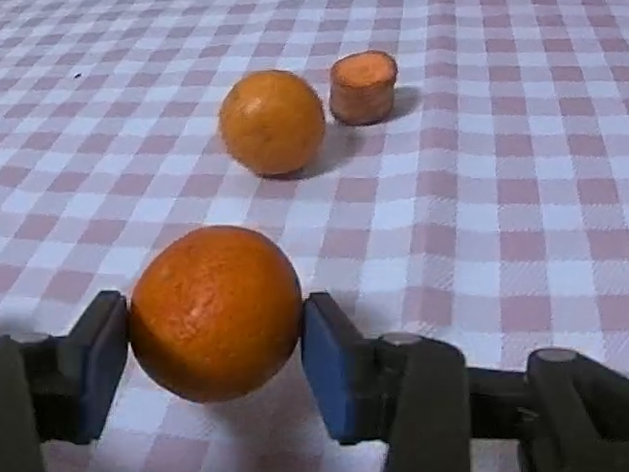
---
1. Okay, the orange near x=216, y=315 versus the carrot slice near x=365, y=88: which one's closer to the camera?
the orange
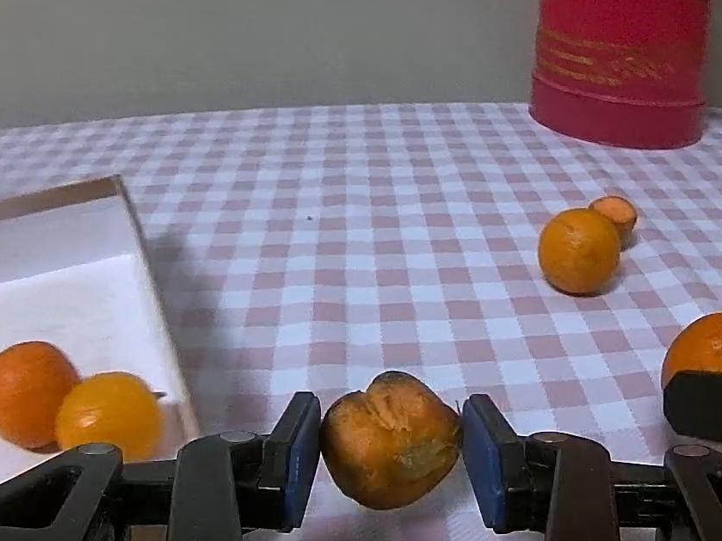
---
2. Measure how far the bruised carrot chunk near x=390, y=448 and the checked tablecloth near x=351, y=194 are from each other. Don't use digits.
two hundred sixty-nine millimetres
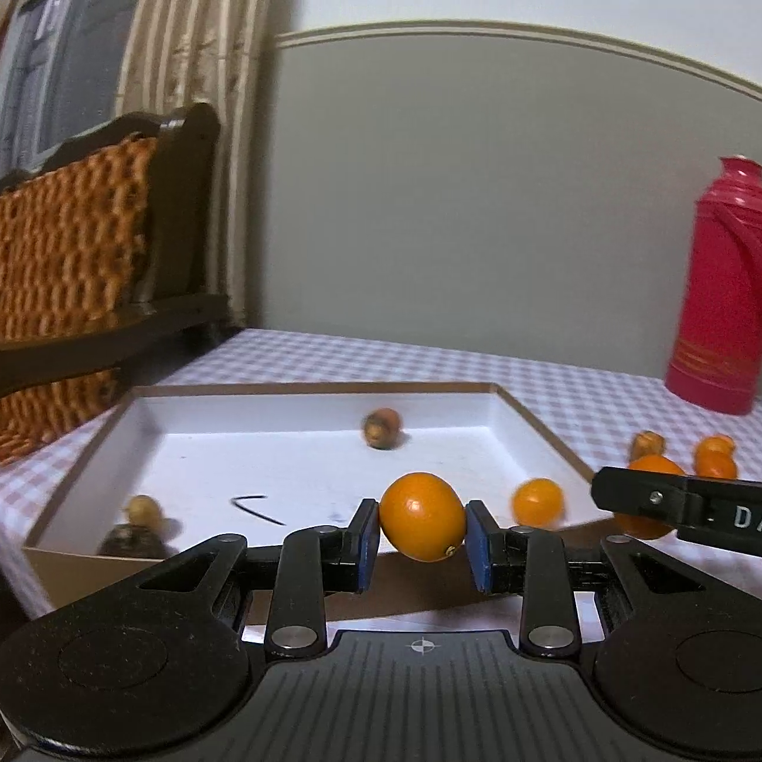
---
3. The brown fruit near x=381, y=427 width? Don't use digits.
thirty-three millimetres
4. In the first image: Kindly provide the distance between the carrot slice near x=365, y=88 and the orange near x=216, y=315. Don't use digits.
one hundred sixty-six millimetres
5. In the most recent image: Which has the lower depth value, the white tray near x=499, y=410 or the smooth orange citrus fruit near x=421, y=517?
the smooth orange citrus fruit
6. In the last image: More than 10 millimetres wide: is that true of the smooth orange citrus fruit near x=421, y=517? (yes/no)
yes
